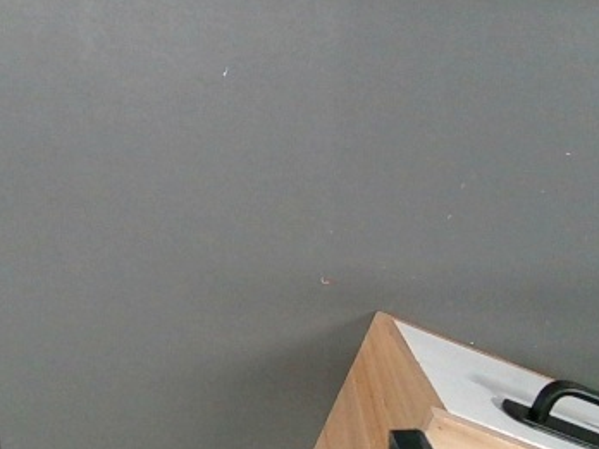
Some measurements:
Query: What depth would a depth sensor at the camera report for the spot at column 74, row 252?
Result: 592 mm
Query: What's the distance from my viewpoint to the spot at column 451, row 236?
Result: 607 mm
Query: What distance separates the spot at column 298, row 209 from the camera?
Result: 596 mm
Query: how far away is the spot at column 190, row 112 from the spot at column 298, row 209
Result: 127 mm
Query: Quick one: depth of the spot at column 190, row 112?
Result: 576 mm
Query: How far does the spot at column 219, row 313 lie from the point of view of this shot?
Result: 609 mm
